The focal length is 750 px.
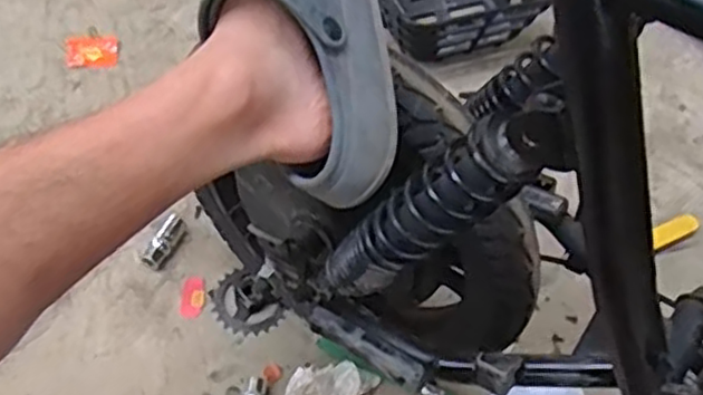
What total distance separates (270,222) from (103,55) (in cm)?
51.4

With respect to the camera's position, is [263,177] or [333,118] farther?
[263,177]

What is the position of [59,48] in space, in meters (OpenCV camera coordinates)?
(-0.417, -0.213, 1.051)

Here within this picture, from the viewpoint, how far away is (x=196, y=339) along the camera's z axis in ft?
2.76

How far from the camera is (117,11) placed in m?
1.11

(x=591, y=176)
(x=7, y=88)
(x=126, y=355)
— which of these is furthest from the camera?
(x=7, y=88)

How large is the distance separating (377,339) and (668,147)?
2.155 feet

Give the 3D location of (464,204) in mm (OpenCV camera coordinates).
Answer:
(68, 4, 449)

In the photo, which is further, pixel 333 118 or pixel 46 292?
pixel 333 118

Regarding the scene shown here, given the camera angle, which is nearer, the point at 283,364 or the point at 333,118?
the point at 333,118

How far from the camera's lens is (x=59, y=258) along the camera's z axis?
39.8 centimetres

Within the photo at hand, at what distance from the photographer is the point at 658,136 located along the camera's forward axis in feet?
3.51

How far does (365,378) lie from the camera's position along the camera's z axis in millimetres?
818

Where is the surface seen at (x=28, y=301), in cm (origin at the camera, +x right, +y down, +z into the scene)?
(-17.2, 5.6, 39.3)

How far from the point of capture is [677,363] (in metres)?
0.57

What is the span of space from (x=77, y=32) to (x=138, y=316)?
1.543 ft

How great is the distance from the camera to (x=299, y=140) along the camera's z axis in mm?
498

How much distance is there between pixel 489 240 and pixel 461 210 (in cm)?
12.7

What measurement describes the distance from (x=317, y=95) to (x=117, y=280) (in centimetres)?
47.0

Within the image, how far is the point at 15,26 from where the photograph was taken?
1.08m

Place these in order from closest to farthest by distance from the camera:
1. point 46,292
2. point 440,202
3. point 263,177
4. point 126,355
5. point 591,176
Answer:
point 591,176, point 46,292, point 440,202, point 263,177, point 126,355

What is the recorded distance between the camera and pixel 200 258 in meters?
0.89

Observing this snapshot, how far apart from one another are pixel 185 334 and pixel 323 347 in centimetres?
15.7
